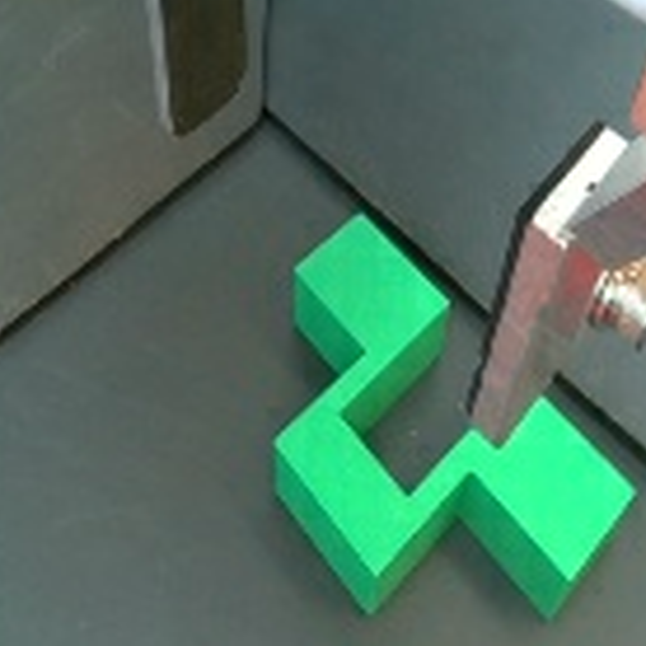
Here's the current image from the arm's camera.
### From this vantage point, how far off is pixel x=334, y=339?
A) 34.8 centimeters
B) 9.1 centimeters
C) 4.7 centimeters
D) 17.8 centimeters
A) 34.8 centimeters

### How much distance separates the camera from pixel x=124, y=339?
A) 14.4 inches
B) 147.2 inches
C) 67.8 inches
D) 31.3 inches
A) 14.4 inches

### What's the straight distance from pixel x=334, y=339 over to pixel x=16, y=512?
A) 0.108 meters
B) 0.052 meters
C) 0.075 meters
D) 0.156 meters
D) 0.156 meters

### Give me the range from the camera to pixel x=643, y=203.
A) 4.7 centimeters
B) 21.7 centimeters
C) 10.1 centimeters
C) 10.1 centimeters

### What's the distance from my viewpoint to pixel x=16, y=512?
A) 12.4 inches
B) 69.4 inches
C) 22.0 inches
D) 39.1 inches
A) 12.4 inches

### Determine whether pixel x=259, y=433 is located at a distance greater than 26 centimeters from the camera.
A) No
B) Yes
B) Yes

